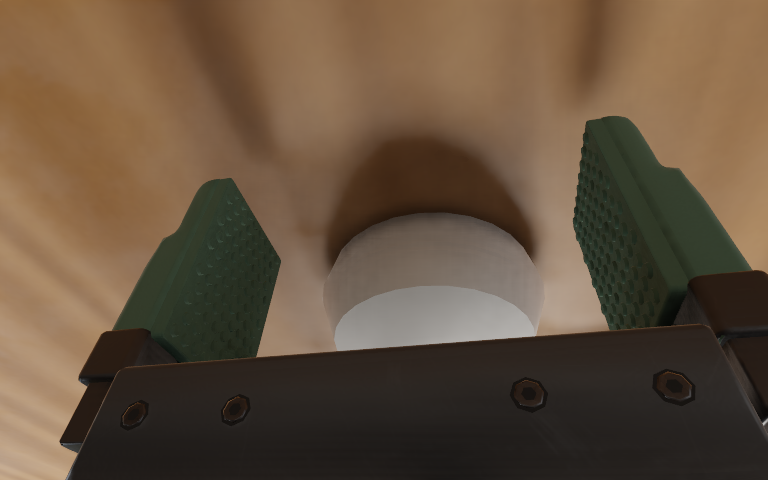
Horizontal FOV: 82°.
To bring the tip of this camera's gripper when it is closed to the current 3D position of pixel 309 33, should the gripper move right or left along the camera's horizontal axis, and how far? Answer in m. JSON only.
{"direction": "left", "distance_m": 0.026}

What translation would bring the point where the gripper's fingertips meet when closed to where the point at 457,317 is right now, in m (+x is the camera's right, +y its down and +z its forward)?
(0.017, 0.037, 0.016)

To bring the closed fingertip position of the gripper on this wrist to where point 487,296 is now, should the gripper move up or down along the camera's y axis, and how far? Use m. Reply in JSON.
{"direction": "down", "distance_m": 0.030}

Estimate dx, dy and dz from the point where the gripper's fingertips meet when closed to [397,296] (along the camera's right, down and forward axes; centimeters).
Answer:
(-0.3, 3.0, 1.5)

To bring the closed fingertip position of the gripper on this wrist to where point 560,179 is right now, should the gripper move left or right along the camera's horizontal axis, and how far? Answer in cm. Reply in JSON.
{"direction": "right", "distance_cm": 5.2}

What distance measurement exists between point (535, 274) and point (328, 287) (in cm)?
7.7

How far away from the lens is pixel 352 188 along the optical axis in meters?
0.153

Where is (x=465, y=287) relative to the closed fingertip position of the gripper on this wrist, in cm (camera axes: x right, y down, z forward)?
(1.9, 2.7, 1.2)

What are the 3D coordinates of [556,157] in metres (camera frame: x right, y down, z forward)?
(0.055, -0.026, 0.140)

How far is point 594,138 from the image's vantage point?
0.103 meters

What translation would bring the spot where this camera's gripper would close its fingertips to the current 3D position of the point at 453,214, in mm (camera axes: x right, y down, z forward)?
(18, 2, 29)

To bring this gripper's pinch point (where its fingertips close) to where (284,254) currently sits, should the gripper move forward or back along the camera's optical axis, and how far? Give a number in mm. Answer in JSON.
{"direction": "forward", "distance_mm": 50}

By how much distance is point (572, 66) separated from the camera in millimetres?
118

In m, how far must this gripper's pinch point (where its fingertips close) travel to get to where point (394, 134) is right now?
0.022

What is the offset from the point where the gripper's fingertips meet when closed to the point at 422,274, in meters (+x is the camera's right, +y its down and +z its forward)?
(0.006, 0.023, 0.014)

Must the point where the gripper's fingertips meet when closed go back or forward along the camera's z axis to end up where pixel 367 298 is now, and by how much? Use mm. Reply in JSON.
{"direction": "forward", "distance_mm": 19}

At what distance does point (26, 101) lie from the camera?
13.3 cm

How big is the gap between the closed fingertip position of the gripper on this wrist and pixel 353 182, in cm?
2.8

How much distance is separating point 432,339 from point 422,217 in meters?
0.043
